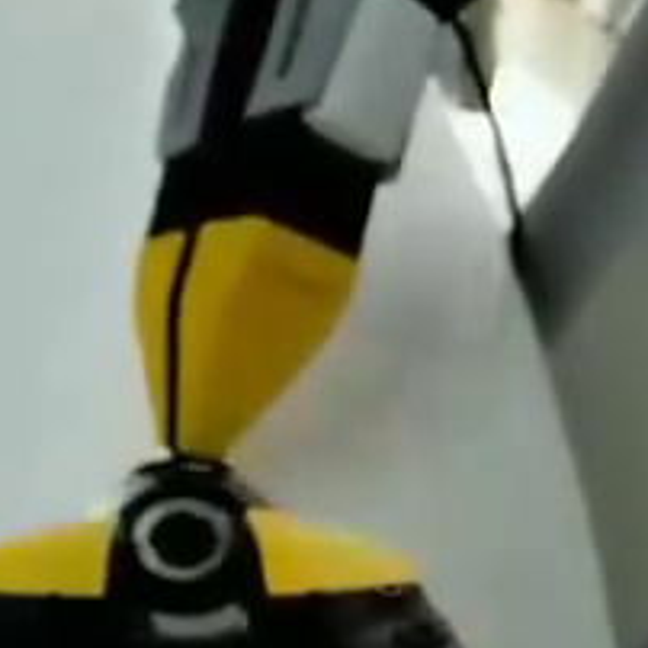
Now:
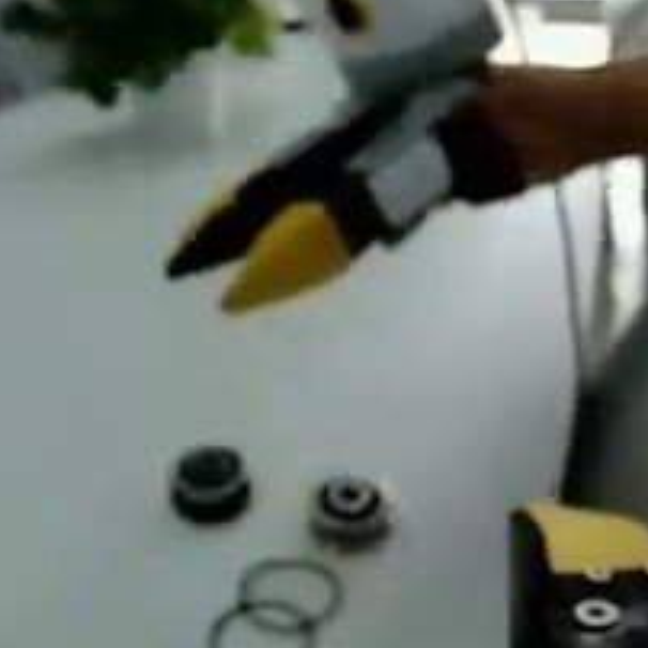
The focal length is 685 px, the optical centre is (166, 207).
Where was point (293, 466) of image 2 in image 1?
[37, 451]
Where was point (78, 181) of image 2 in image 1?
out of view
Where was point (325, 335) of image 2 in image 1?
[58, 203]
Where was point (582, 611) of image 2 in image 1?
on the gripper
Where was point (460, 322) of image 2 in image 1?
hidden
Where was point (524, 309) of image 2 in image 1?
hidden
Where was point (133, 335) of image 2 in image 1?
out of view
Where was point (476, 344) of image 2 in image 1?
hidden
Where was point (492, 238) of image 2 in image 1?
hidden
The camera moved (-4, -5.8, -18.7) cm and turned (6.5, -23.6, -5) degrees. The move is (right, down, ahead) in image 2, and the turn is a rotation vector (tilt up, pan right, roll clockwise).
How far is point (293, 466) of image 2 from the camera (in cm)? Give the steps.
Same point in image 1: (37, 451)
Lens distortion: too large to triangulate
Depth ≈ 35.0 cm
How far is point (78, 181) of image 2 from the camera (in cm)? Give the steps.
Same point in image 1: out of view, so can't triangulate
Depth ≈ 89.8 cm
